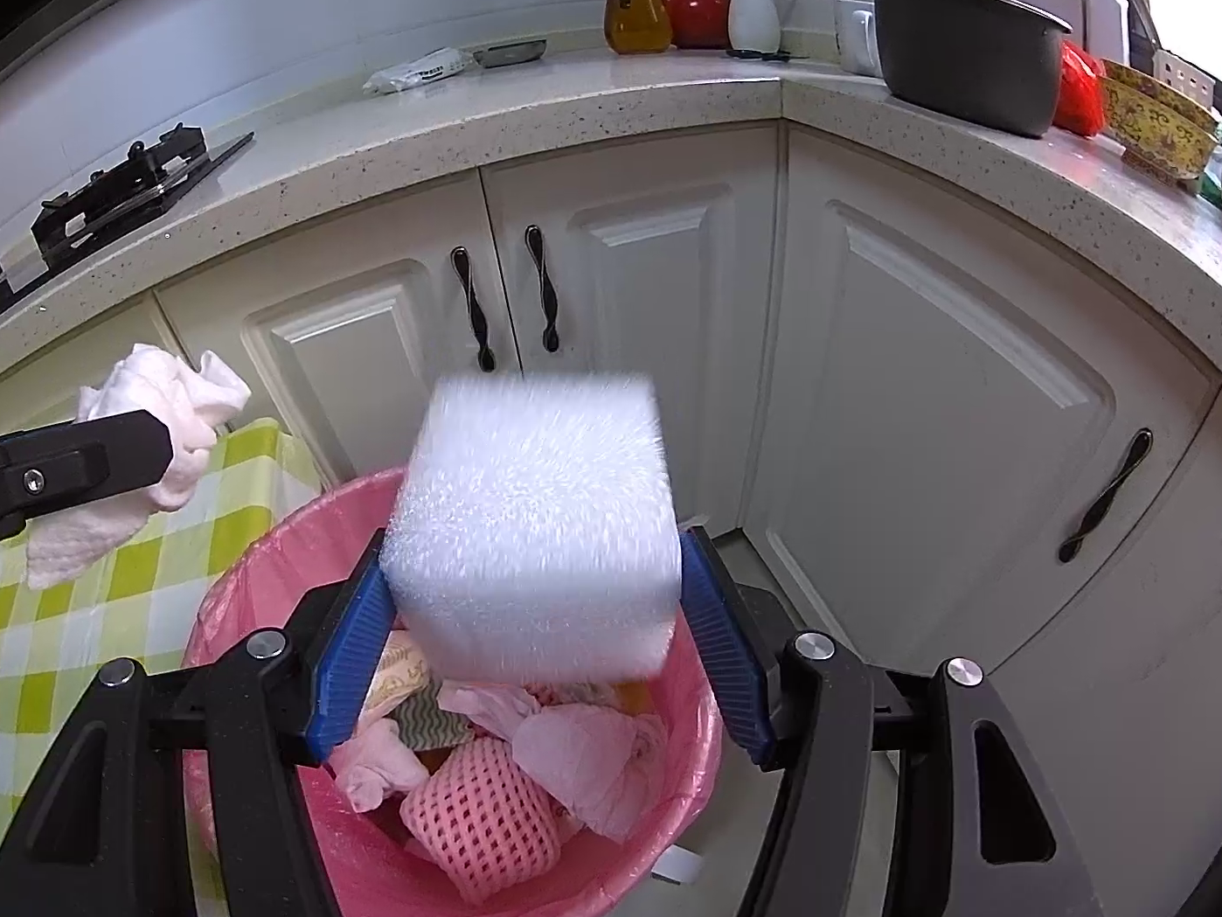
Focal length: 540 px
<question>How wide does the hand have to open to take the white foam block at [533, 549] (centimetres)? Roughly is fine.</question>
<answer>6 centimetres</answer>
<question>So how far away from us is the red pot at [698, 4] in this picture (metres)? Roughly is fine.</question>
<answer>0.60 metres</answer>
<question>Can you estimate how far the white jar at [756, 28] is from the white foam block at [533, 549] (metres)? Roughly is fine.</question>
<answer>0.75 metres</answer>
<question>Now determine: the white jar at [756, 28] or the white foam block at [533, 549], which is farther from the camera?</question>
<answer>the white jar</answer>
